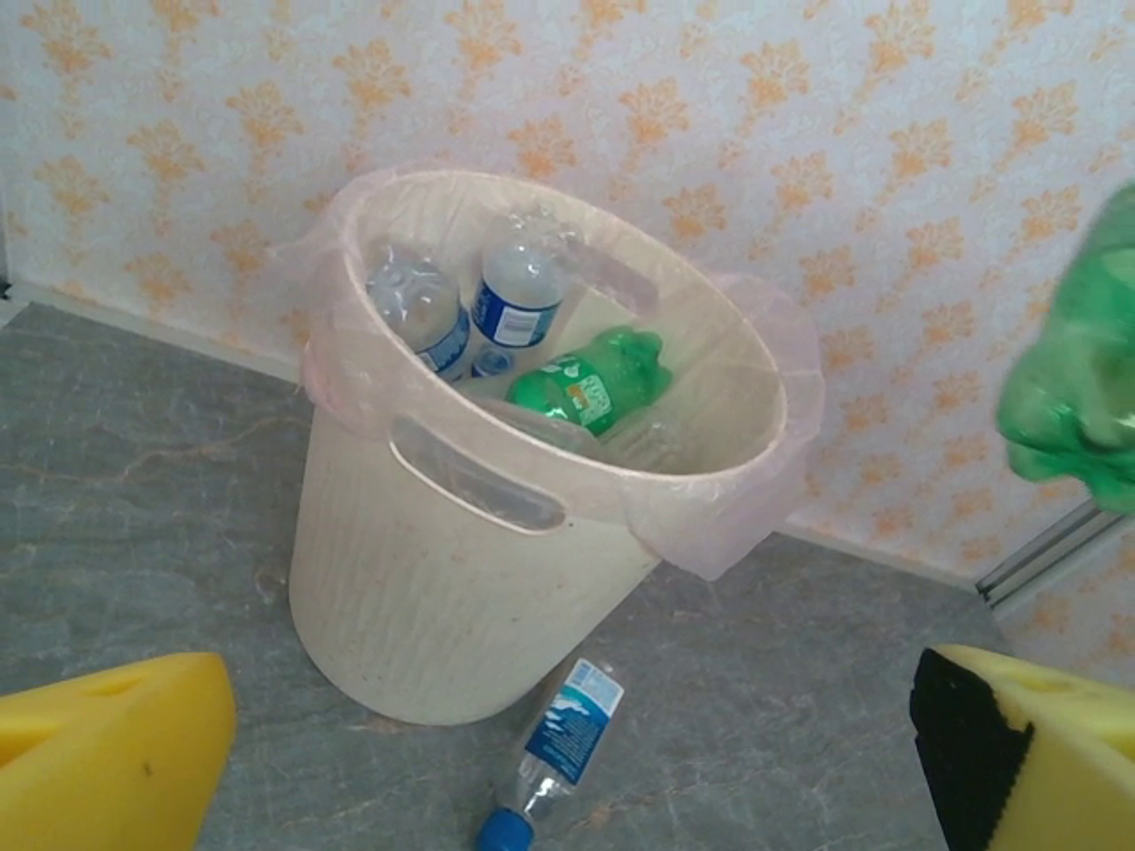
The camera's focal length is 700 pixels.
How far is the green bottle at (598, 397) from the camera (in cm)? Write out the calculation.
Actual size ~ 5.4 cm
Opposite edges: (574, 351), (613, 425)
Size in the image = sqrt((613 - 574)**2 + (425 - 351)**2) = 84 px
Depth = focal length * actual size / size in the image = 700 * 5.4 / 84 = 45.0 cm
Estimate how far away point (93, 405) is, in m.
0.563
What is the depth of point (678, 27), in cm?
51.3
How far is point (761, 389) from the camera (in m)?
0.418
